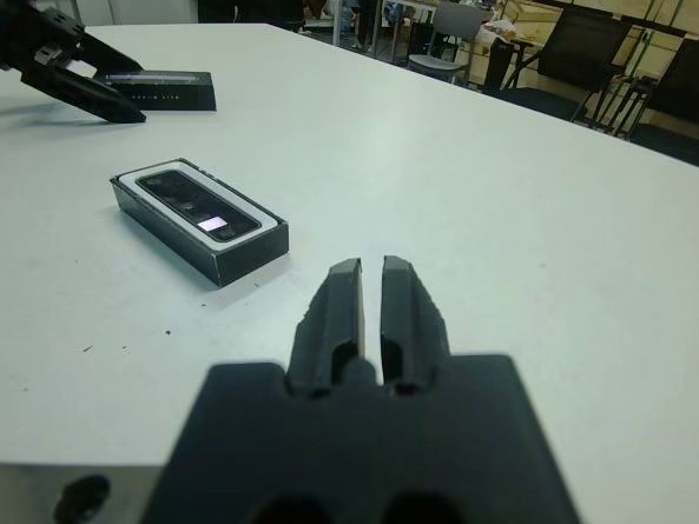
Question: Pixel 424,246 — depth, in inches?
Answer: ~9.5 in.

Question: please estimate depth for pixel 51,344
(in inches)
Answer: ~6.1 in.

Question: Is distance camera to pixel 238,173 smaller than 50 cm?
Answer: Yes.

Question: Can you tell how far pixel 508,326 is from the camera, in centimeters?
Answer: ~19.0 cm.

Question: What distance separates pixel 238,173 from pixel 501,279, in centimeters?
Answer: ~21.9 cm.

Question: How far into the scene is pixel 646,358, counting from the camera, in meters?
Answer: ~0.181 m.

